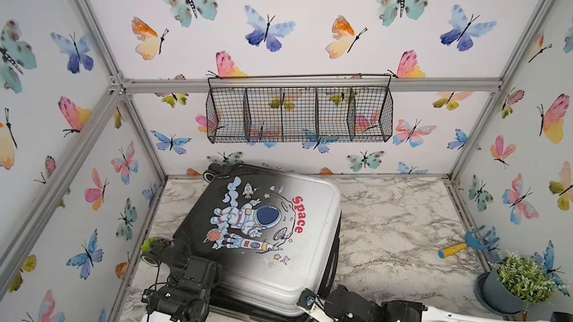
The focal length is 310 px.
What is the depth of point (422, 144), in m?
1.161
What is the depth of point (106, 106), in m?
0.866
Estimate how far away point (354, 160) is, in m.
1.222
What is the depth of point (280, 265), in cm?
73.2
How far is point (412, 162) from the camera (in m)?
1.198
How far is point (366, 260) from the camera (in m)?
0.998
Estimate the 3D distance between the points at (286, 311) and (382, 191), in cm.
66.0
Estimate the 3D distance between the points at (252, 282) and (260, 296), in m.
0.038
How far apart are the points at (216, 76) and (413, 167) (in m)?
0.823
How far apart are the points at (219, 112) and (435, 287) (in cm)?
87.7
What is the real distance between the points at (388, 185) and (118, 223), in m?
0.980
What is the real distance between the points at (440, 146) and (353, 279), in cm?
62.7
